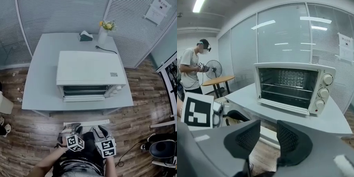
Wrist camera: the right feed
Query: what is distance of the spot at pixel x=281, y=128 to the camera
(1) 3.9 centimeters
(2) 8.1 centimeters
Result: 2
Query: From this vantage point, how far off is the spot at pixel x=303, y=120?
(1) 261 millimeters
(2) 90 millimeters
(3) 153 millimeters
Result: 1
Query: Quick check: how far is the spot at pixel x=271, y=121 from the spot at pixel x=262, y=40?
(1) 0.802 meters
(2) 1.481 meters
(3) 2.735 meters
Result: 2
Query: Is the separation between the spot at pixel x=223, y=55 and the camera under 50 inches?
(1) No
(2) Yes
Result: 1
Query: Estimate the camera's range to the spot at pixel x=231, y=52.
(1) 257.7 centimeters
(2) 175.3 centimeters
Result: 2
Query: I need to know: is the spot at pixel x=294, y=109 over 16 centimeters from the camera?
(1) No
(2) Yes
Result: 2
